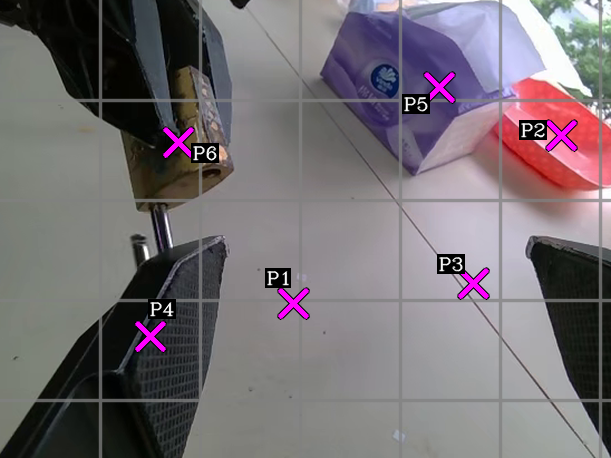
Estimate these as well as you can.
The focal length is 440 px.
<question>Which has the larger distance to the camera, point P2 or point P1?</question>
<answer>point P2</answer>
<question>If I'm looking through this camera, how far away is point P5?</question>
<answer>12.7 in</answer>
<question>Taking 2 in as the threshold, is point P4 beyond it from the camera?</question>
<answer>yes</answer>
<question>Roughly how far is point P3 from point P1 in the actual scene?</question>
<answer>5.5 in</answer>
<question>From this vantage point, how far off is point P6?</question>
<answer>4.2 in</answer>
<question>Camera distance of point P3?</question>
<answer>12.0 in</answer>
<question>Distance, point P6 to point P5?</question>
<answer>10.4 in</answer>
